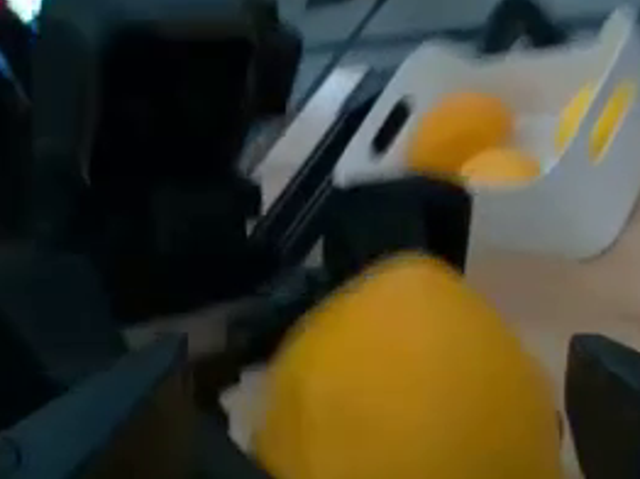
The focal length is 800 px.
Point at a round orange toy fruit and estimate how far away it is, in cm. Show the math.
Pixel: (406, 433)
Endpoints: (260, 459), (558, 459)
Apparent size = 558 − 260 = 298 px
Actual size ≈ 4.9 cm
Distance from the camera = focal length × actual size ÷ apparent size = 800 × 4.9 ÷ 298 = 13.2 cm
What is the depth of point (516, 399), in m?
0.13
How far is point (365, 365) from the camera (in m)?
0.13
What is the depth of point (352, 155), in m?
0.58
